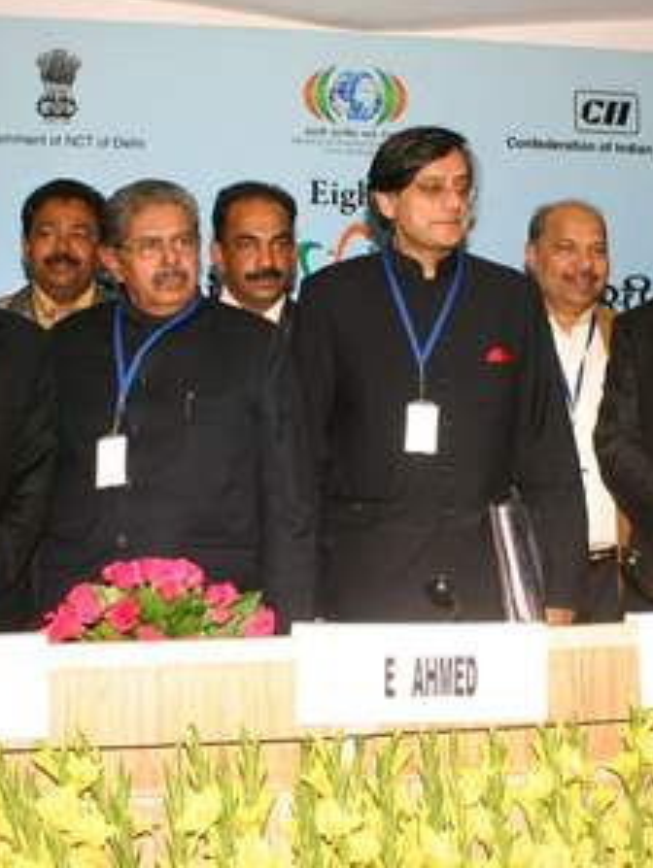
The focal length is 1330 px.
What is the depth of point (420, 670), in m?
1.649
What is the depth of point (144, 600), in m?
1.962
